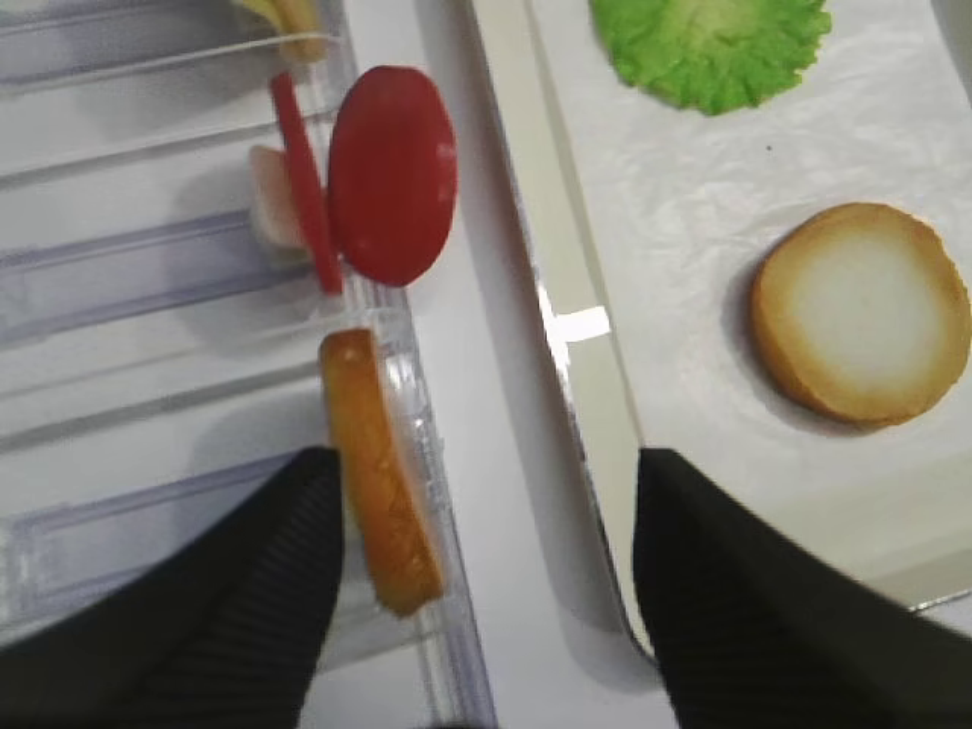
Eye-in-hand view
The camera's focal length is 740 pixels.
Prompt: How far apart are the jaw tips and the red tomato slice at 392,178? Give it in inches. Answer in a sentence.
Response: That's about 7.1 inches.

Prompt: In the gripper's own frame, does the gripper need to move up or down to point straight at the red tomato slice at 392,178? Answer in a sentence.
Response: It's up.

